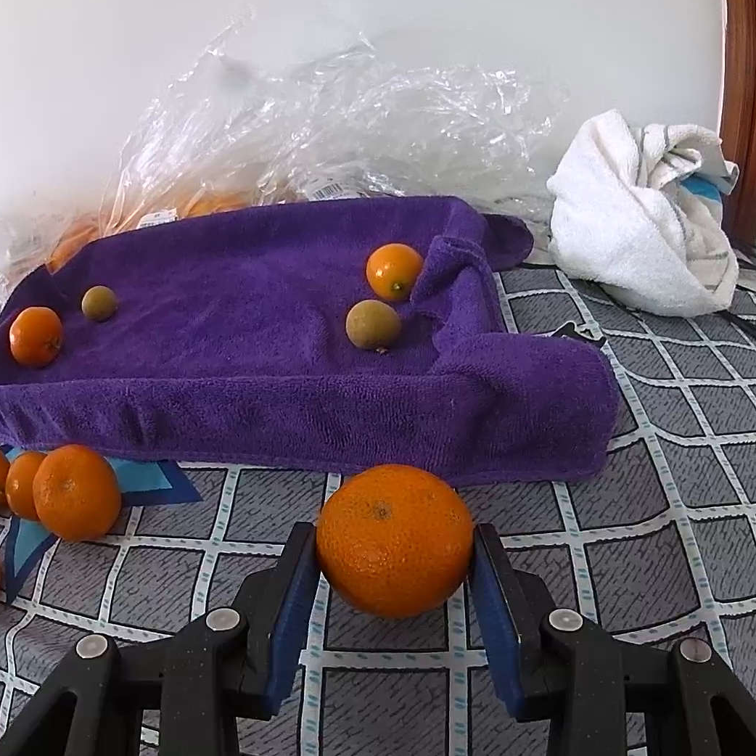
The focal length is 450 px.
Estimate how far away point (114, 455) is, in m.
0.181
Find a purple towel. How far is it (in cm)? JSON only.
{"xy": [226, 355], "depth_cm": 22.4}
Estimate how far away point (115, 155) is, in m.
0.371
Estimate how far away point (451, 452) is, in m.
0.155
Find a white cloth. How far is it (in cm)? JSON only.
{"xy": [629, 230], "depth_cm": 20.9}
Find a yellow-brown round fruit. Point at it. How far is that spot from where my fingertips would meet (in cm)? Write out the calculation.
Where the fingertips would meet: at (397, 545), depth: about 12.9 cm
Yellow-brown round fruit: at (371, 321), depth: about 20.8 cm
Forward = object depth - fingertip depth = 20.8 - 12.9 = 7.9 cm
Right of the fingertips: about -1.2 cm
Down from the fingertips: about -8.4 cm
Distance = sqrt(forward^2 + right^2 + down^2) = sqrt(7.9^2 + (-1.2)^2 + (-8.4)^2) = 11.6 cm
